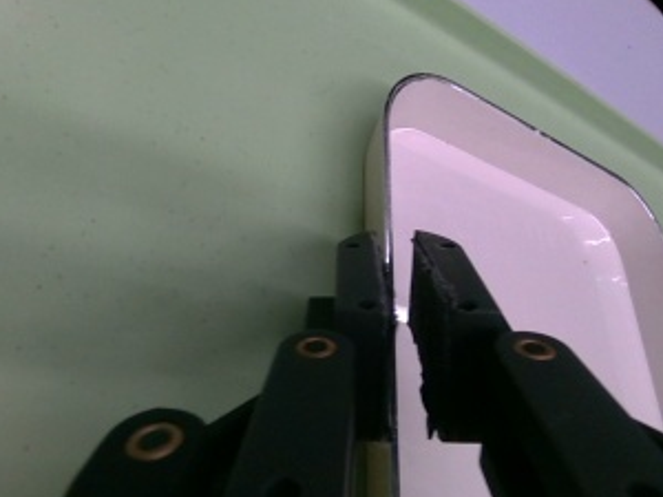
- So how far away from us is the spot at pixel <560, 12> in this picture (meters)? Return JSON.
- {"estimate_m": 0.298}
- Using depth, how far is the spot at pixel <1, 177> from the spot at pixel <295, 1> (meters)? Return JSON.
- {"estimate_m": 0.106}
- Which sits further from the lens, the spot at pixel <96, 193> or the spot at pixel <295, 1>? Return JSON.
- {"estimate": "spot at pixel <295, 1>"}
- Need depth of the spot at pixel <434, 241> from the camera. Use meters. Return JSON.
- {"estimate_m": 0.101}
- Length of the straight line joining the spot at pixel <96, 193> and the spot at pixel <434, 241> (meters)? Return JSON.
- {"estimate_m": 0.072}
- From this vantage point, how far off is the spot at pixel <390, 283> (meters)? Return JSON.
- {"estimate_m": 0.093}
